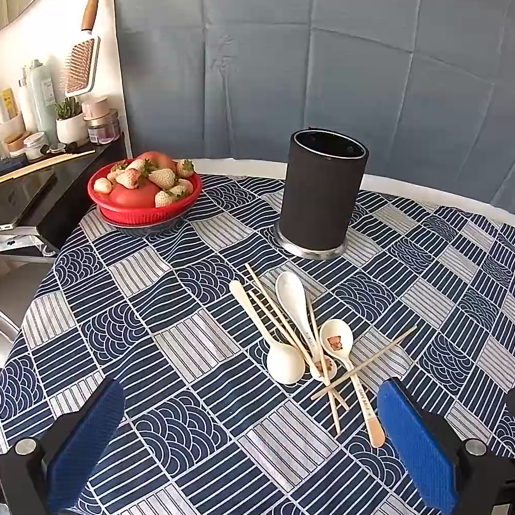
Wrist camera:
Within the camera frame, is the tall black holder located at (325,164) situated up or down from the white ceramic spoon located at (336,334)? Up
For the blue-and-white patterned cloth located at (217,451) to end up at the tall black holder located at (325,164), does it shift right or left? Right
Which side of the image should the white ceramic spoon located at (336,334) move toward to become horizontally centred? Left
